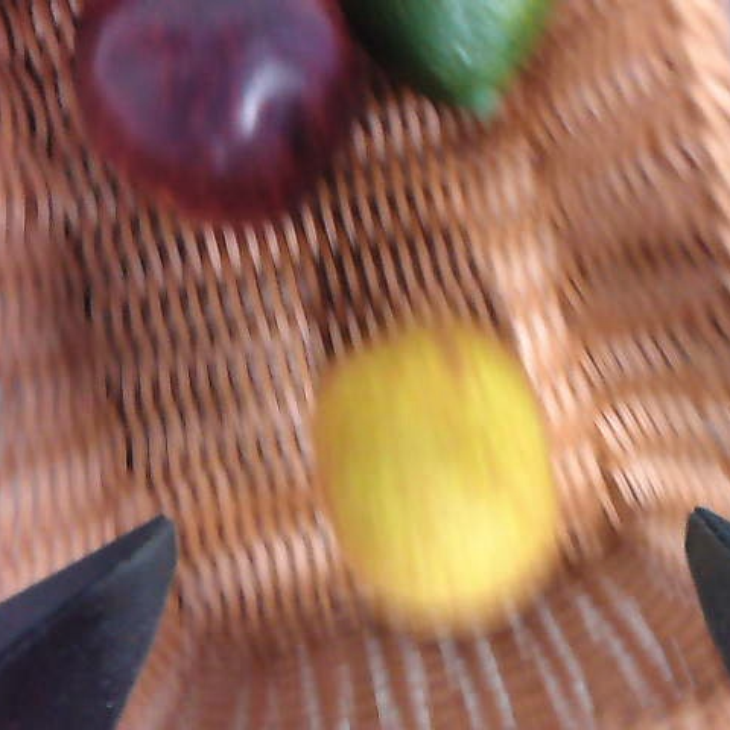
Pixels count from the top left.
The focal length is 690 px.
depth of the green fruit at (453, 37)
[metres]

~0.155 m.

Not the length, the width: how wide is the yellow-brown fruit at (437, 473) (metres)?

~0.055 m.

